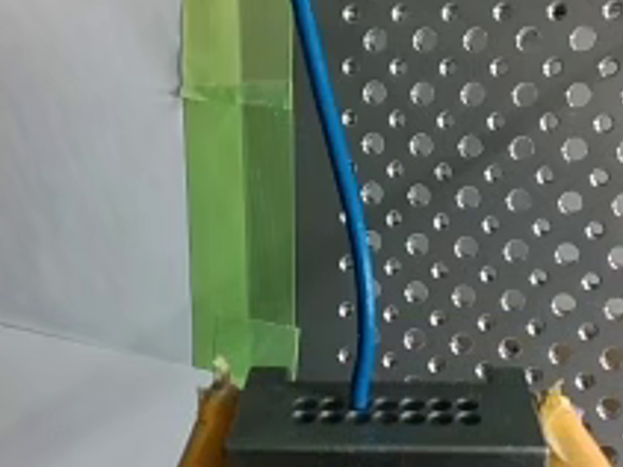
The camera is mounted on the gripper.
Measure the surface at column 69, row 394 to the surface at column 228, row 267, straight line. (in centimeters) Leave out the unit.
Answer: 11.1
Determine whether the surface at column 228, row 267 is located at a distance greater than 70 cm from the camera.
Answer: no
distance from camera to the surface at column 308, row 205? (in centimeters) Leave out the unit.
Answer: 37.5
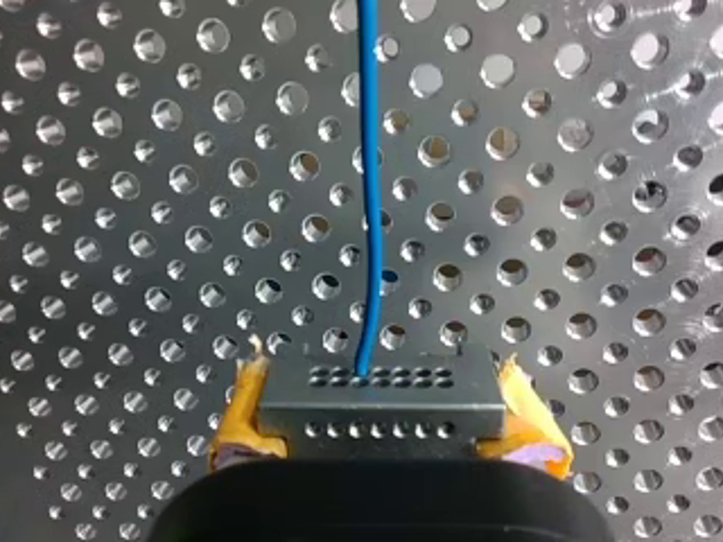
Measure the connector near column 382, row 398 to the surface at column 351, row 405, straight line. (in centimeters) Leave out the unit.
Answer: 0.5
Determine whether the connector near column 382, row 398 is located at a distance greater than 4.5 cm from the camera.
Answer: yes
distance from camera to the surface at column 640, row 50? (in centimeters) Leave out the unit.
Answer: 18.5
